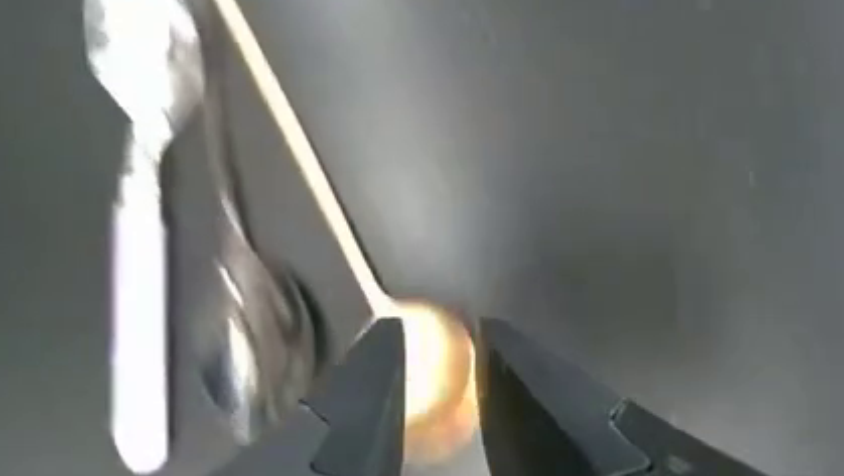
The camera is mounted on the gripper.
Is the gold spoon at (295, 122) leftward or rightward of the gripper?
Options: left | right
left
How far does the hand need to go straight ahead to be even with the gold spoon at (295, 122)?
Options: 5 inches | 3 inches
5 inches
